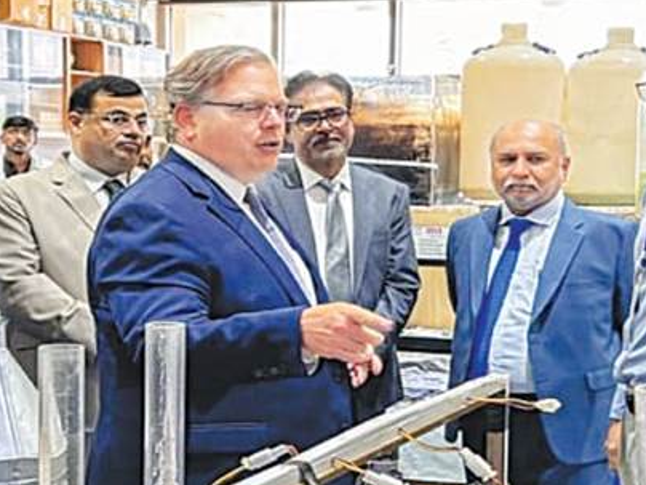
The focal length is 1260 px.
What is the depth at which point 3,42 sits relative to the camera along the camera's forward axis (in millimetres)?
7253

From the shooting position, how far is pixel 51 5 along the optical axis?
297 inches

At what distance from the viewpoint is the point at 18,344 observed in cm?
320

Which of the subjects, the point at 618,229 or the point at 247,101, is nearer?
the point at 247,101

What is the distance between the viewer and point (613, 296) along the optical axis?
2.90m

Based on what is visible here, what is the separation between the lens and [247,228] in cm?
199

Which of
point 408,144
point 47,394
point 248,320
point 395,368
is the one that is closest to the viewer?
point 47,394

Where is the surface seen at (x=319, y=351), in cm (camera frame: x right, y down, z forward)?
(-1, 15, 177)

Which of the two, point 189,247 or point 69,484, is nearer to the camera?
point 69,484

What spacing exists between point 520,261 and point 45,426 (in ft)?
6.37

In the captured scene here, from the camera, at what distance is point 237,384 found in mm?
1871

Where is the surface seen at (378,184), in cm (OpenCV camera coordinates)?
(13, -14, 313)

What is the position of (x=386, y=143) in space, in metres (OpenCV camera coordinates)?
(0.18, -0.29, 3.75)

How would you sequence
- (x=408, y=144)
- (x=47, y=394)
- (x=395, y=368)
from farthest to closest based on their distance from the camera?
(x=408, y=144) > (x=395, y=368) > (x=47, y=394)

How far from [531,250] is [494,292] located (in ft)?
0.41

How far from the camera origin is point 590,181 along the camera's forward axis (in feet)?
11.7

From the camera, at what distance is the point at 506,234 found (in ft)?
9.75

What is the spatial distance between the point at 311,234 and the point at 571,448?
795 mm

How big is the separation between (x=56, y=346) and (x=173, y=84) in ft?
3.28

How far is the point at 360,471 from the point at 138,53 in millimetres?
7494

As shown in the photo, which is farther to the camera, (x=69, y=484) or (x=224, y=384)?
(x=224, y=384)

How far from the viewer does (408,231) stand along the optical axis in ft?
10.4

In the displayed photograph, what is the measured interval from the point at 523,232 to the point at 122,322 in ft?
4.30
